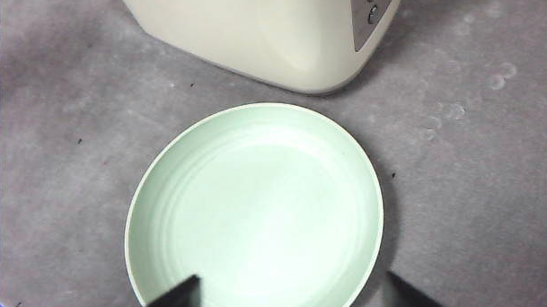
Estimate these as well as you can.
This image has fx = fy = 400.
Guess how far the plate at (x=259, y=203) is from the lens. (Unit: cm) Digits only. 33.3
What lateral correction lines the TCP up with the toaster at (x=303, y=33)? (Unit: cm) right: 0.8
9.3 centimetres forward along the gripper axis — would that still leave it short of the toaster? Reply YES or NO. YES
Looking at the image, how far left or right of the fingertips is the plate? (Unit: cm) left: 2.7
Where is the toaster vertically relative to where my hand is pointing, in the wrist camera image? (Unit: cm) up: 7.1
